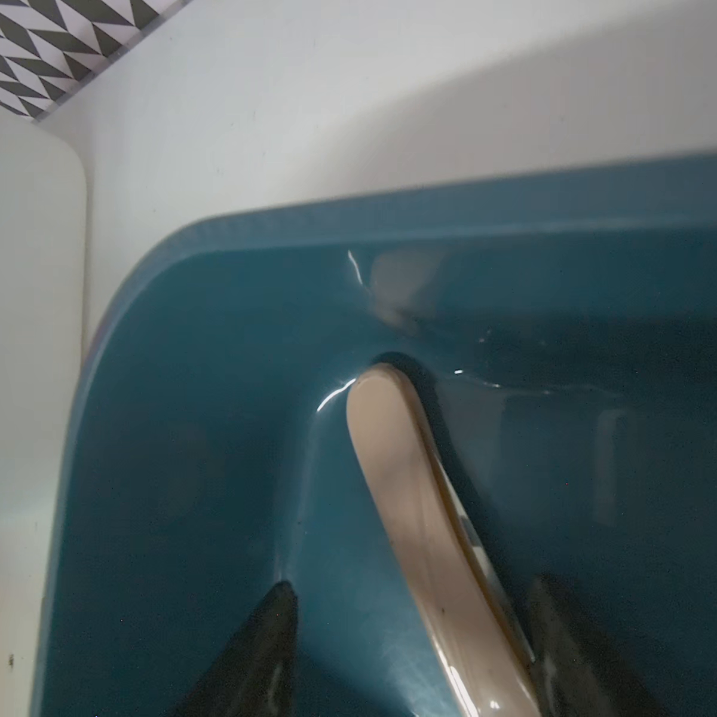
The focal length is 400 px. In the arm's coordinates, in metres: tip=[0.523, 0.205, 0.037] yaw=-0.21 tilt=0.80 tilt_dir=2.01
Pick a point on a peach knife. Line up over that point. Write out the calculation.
Peach knife: at (406, 496)
Spot straight below the gripper: (405, 593)
Gap right in the picture ≈ 0.001 m
Gap up in the picture ≈ 0.023 m
Picture right, in the arm's axes = (cos(yaw), sin(yaw)) = (cos(-0.21), sin(-0.21)) = (0.978, -0.208)
Picture up, in the arm's axes = (-sin(yaw), cos(yaw)) = (0.208, 0.978)
Move = gap right × picture right + gap up × picture up = 0.001 × (0.978, -0.208) + 0.023 × (0.208, 0.978) = (0.006, 0.022) m
New position = tip + move = (0.523, 0.205) + (0.006, 0.022) = (0.529, 0.227) m
Distance to move = √(0.006² + 0.022²) = 0.023 m
Lined up before the move (within 0.02 m)? 0.023 ≥ 0.02, so no
